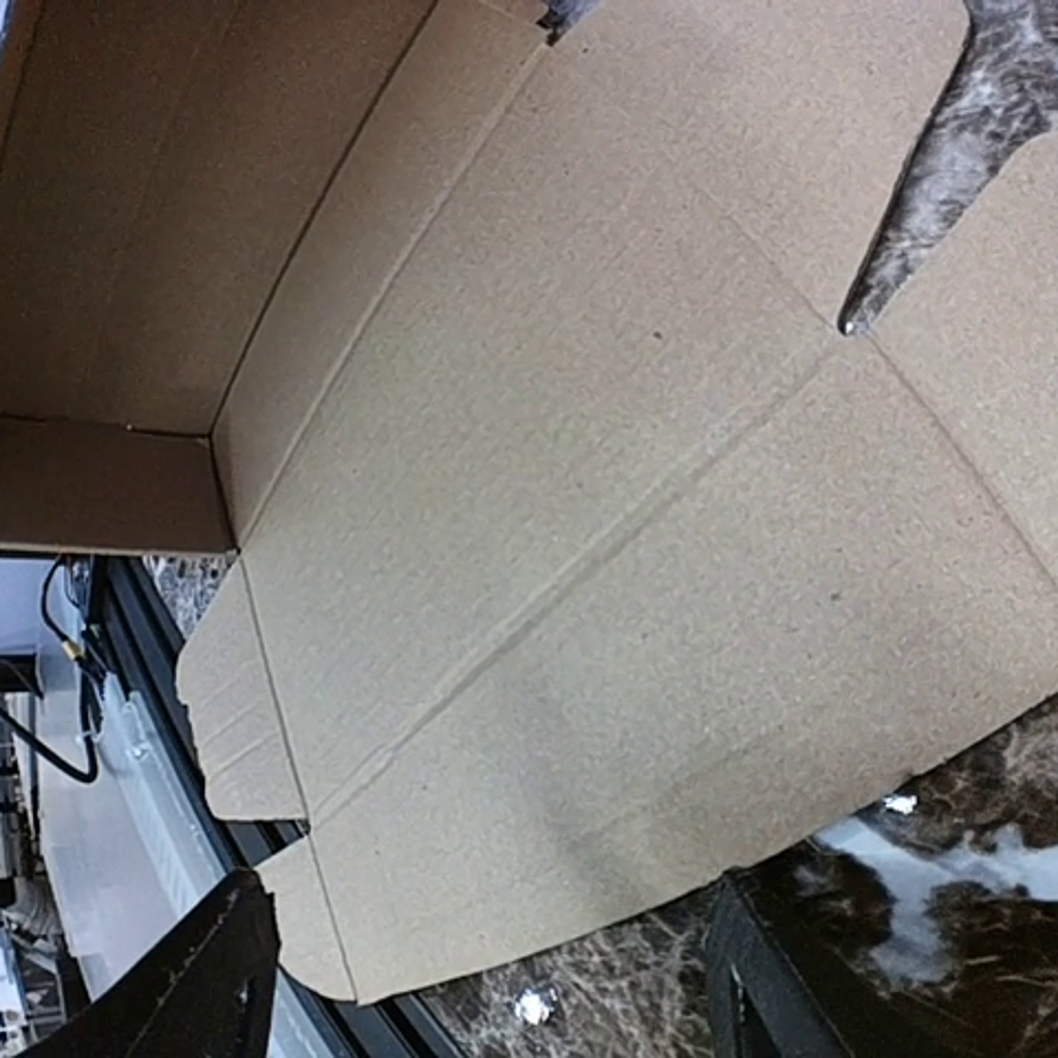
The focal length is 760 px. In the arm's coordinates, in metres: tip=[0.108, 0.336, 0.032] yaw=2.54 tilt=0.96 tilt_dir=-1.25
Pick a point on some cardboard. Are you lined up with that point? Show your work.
Cardboard: at (633, 567)
Going straight down, the gripper lands at: (619, 866)
Offset right in the picture ~ 0.002 m
Offset up in the picture ~ 0.048 m
Picture right, in the arm's axes = (cos(yaw), sin(yaw)) = (cos(2.54), sin(2.54)) = (-0.824, 0.566)
Picture up, in the arm's axes = (-sin(yaw), cos(yaw)) = (-0.566, -0.824)
Move = offset right * picture right + offset up * picture up = 0.002 * (-0.824, 0.566) + 0.048 * (-0.566, -0.824) = (-0.029, -0.038) m
New position = tip + move = (0.108, 0.336) + (-0.029, -0.038) = (0.079, 0.298) m
Distance to move = sqrt((-0.029)**2 + (-0.038)**2) = 0.048 m
Lined up (within 0.02 m)? 0.048 >= 0.02, so no
